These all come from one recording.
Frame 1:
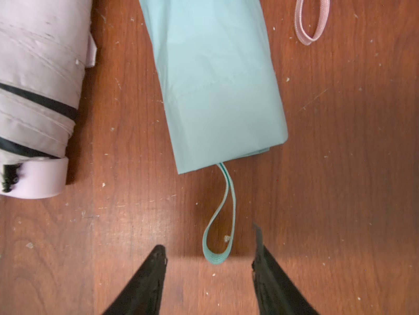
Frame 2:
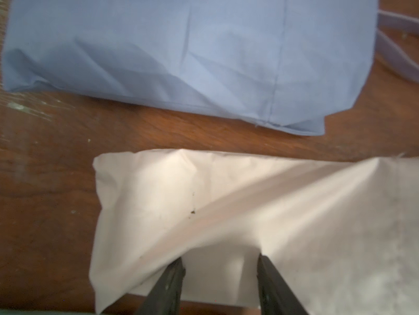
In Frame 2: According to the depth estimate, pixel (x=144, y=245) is 9.9cm from the camera.
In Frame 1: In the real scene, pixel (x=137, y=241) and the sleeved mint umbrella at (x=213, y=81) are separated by 11.8cm, point to point.
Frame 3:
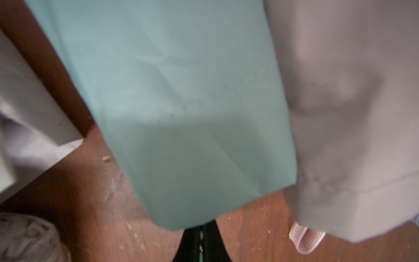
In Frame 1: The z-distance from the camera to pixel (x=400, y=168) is 13.3cm.
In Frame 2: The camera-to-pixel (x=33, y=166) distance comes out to 12.4cm.
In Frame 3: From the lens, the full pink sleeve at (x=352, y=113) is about 4.8cm away.
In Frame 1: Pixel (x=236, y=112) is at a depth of 10.0cm.
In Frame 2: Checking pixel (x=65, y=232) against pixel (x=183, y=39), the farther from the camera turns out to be pixel (x=65, y=232).
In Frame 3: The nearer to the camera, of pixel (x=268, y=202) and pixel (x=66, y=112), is pixel (x=66, y=112).
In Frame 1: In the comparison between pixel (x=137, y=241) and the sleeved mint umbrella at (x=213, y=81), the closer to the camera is the sleeved mint umbrella at (x=213, y=81).
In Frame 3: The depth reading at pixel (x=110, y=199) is 8.7cm.
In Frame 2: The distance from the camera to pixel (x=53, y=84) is 9.7cm.
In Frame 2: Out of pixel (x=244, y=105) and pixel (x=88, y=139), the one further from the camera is pixel (x=88, y=139).
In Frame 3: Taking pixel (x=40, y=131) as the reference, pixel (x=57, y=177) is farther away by 2.7cm.
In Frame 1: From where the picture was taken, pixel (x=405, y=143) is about 13.4cm away.
